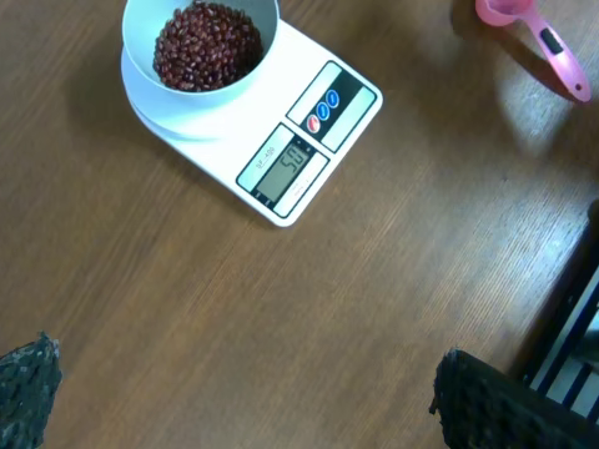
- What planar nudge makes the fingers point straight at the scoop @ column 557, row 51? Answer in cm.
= right 26.8, then up 5.4
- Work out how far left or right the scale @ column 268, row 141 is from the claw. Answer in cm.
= right 1.3
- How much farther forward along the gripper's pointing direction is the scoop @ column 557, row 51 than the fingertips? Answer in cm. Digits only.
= 31.6
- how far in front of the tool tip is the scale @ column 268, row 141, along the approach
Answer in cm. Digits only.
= 28.0
